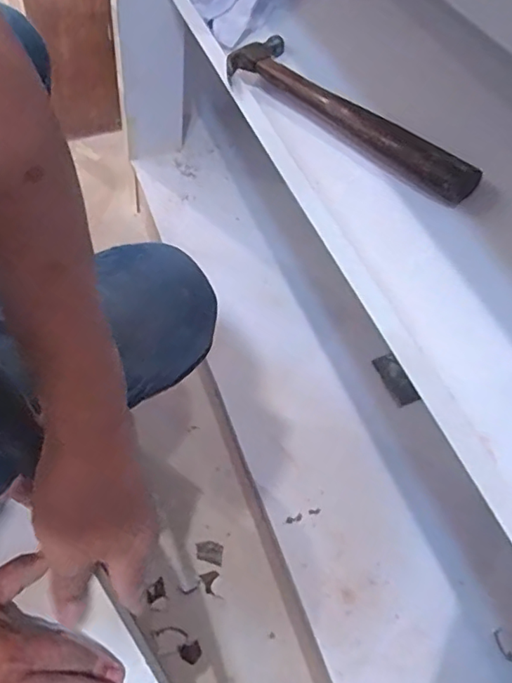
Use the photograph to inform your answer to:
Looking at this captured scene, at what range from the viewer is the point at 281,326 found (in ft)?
2.720

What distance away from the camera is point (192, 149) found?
1008 mm

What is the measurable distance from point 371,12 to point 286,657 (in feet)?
2.554

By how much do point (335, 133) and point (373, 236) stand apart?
14.1 centimetres

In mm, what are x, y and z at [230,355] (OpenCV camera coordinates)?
(-40, 16, 797)

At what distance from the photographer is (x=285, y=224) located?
911mm

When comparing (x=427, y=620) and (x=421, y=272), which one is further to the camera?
(x=427, y=620)

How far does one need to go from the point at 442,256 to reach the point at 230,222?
0.512 m

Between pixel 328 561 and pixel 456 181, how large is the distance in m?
0.440

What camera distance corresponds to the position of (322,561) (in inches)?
25.78

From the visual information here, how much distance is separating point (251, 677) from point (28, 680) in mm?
369

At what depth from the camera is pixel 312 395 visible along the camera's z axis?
776 millimetres

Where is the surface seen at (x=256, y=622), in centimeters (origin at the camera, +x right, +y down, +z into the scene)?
(-0.4, 34.0, 70.8)

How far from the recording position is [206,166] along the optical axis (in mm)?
977

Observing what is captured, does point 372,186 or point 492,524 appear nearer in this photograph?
point 372,186

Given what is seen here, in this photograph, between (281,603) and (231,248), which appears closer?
(281,603)

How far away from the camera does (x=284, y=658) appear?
0.694 m

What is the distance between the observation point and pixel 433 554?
67.5 centimetres

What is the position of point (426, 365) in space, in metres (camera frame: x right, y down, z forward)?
(0.131, 0.015, 0.436)

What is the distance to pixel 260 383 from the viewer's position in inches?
30.60

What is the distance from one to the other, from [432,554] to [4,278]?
1.936 ft

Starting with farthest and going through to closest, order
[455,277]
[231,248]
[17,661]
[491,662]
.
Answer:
[231,248] > [491,662] > [455,277] > [17,661]

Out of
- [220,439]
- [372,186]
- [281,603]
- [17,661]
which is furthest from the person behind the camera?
[220,439]
